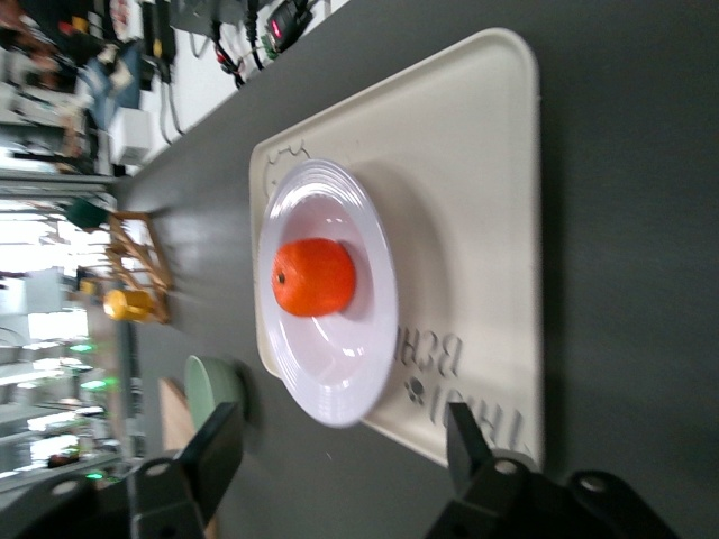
(1) If I'm looking through this camera, how far away is the point at (x=475, y=345)? A rough figure will do. Tell me briefly.
Solution: Approximately 274 mm.
(2) For this image, is the camera closer to the point at (x=287, y=361) or not, when compared with the point at (x=180, y=125)?
Solution: yes
(3) distance camera the point at (x=345, y=300)
A rough figure will do. Tell me briefly.
Solution: The point at (x=345, y=300) sits about 370 mm away.
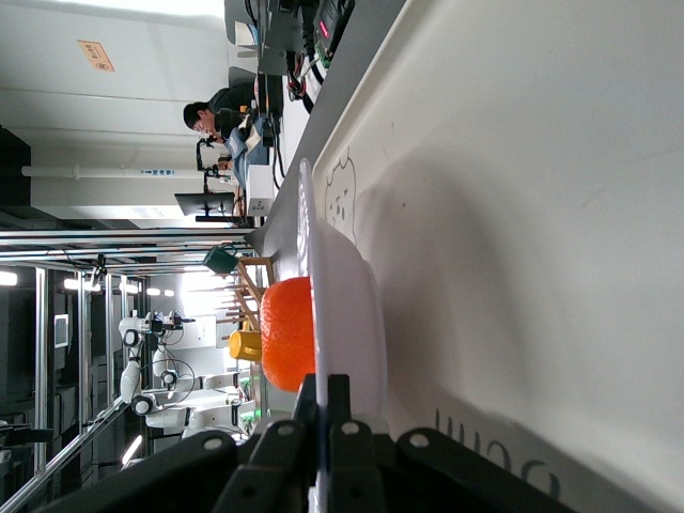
(4) If I'm looking through this camera, how far away is the point at (x=560, y=167)? A rough figure will do. Tell me briefly.
Solution: Approximately 115 mm.
(5) distance camera the point at (x=465, y=456)
A rough figure will do. Tell me briefly.
Solution: The point at (x=465, y=456) sits about 104 mm away.
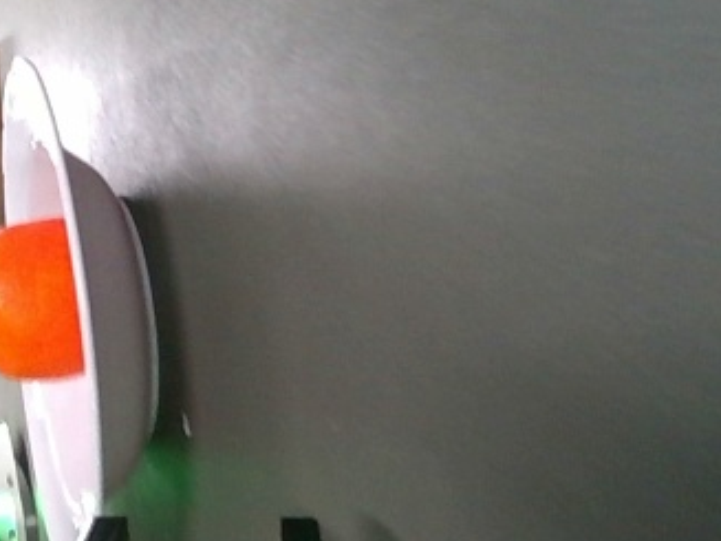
(6) If I'm looking through this camera, how far away is the point at (x=7, y=451)? A rough figure will do. Tell me briefly.
Solution: Approximately 872 mm.
(7) distance camera the point at (x=587, y=508)
A rough figure will do. Tell me briefly.
Solution: The point at (x=587, y=508) sits about 117 mm away.
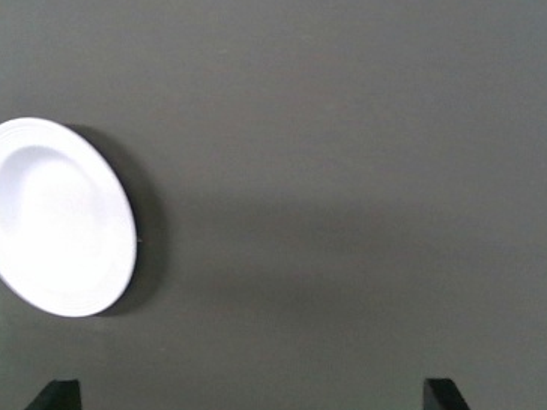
(8) If I'm looking through this camera, how far away is the point at (x=80, y=263)? A rough figure will do. Tell me briefly.
Solution: Approximately 639 mm.
(9) distance camera the point at (x=221, y=356)
A rough figure will do. Tell me briefly.
Solution: The point at (x=221, y=356) sits about 621 mm away.
